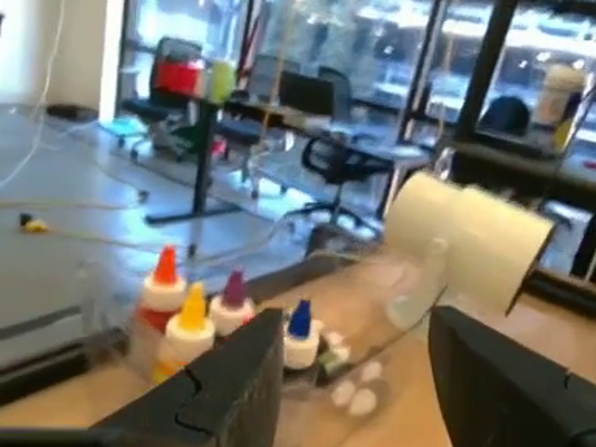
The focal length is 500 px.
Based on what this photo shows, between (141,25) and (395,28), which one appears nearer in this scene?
(395,28)

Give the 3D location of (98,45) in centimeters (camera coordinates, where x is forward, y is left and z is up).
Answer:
(448.8, 177.1, 157.6)

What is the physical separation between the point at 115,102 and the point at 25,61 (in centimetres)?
78.8

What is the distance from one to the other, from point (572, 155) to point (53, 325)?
1770 millimetres

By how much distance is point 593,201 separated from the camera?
93.9cm

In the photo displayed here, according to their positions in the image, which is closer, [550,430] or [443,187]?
[550,430]

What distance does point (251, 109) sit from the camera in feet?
7.862

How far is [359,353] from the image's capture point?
48.3 centimetres

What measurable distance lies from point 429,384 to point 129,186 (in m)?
3.288

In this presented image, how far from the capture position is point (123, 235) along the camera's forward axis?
105.64 inches

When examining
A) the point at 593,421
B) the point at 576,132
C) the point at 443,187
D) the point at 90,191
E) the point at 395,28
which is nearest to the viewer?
the point at 593,421

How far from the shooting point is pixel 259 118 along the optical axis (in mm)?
2390

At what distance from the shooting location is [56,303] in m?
1.973

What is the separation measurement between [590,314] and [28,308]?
1.901 m

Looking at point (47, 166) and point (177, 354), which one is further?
point (47, 166)

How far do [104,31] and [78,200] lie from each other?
214.5 cm

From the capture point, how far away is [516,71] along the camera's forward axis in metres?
3.216

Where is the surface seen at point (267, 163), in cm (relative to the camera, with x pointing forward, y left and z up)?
(401.1, 24.6, 47.7)

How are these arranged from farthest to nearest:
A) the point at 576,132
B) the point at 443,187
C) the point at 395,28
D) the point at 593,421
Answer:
the point at 395,28 > the point at 576,132 > the point at 443,187 > the point at 593,421

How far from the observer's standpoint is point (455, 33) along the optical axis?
3.302m

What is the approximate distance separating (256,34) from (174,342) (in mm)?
4077

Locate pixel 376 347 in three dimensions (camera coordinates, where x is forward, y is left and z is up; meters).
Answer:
(0.499, -0.079, -0.124)

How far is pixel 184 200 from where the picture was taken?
11.194 feet
